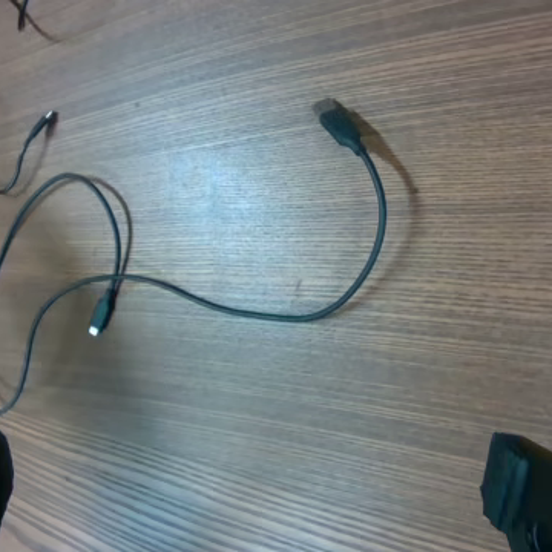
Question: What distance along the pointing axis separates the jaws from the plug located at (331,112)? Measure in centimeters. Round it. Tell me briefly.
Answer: That'd be 24 centimetres.

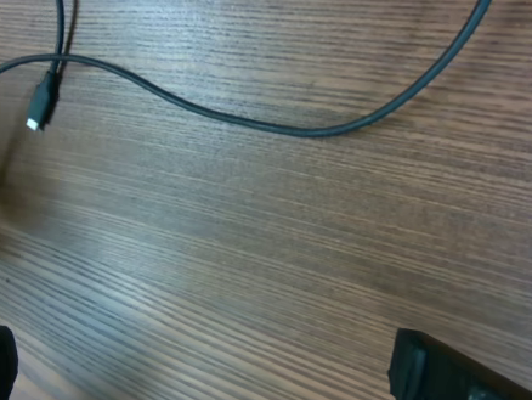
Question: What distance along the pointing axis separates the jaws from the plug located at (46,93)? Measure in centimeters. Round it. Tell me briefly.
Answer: That'd be 18 centimetres.

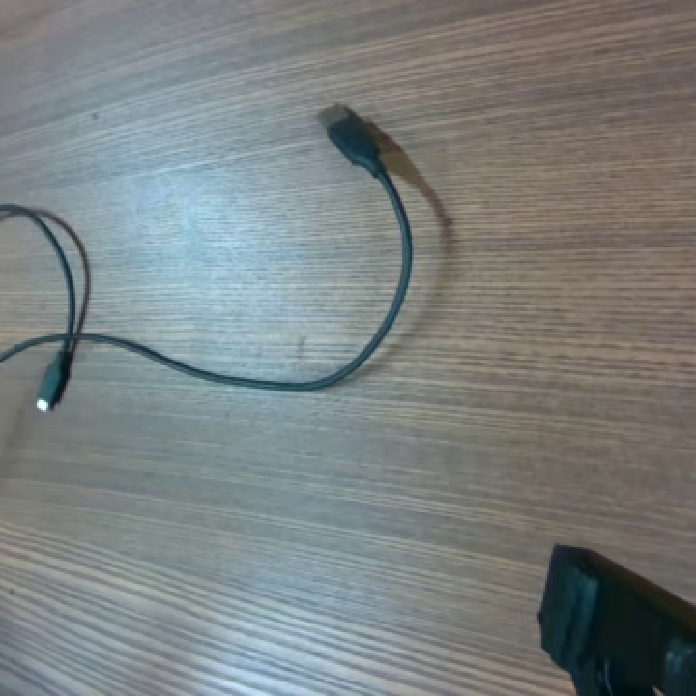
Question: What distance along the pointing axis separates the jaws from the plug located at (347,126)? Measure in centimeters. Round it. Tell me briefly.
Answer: That'd be 24 centimetres.

